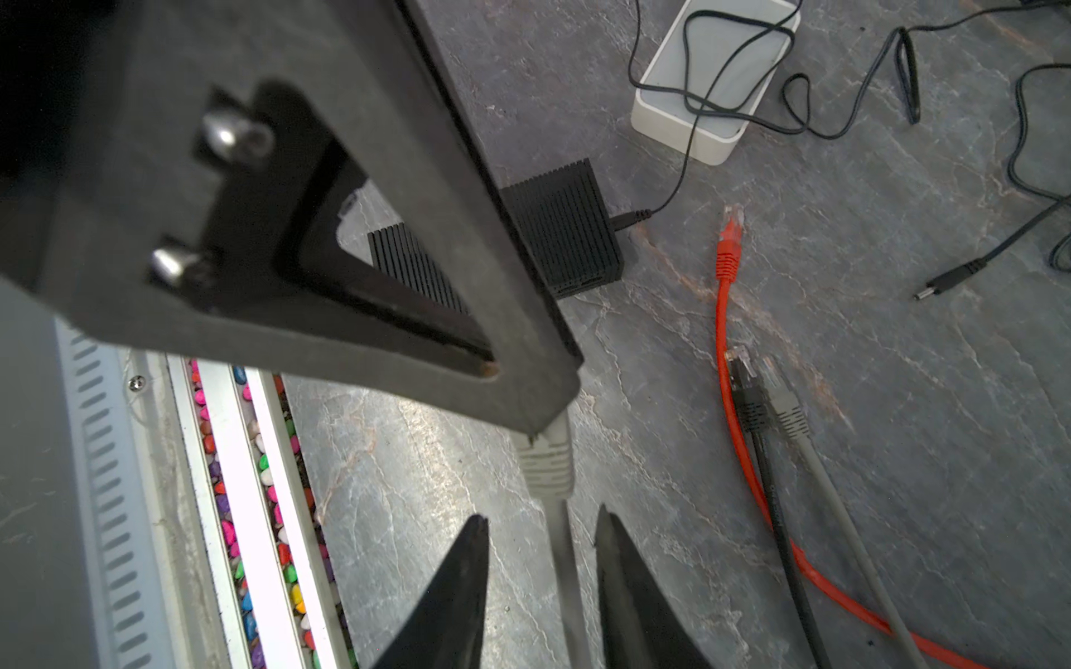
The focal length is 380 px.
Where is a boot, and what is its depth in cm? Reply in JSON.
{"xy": [545, 469], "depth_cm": 8.1}
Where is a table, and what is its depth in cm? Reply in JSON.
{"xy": [782, 475], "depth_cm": 20.6}
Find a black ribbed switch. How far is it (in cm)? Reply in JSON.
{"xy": [570, 232], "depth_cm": 21.6}
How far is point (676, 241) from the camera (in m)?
0.236
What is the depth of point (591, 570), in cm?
20.5
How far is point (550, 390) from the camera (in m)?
0.071
